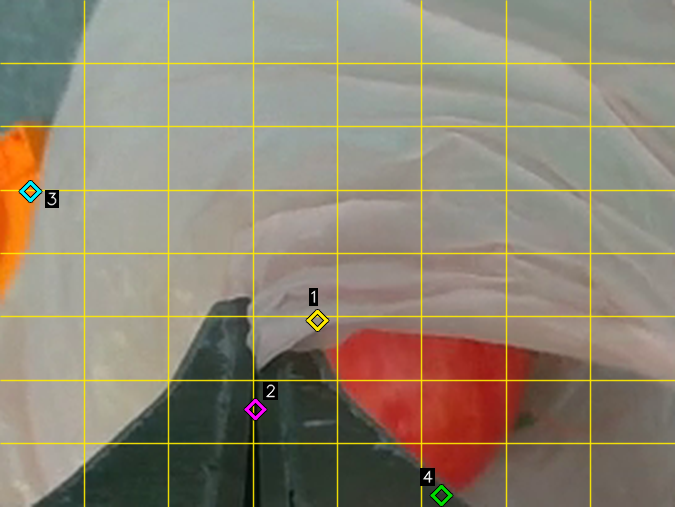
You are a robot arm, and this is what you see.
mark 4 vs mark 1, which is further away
Mark 1.

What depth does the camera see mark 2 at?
11 cm.

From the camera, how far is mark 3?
36 cm.

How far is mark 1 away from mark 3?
25 cm.

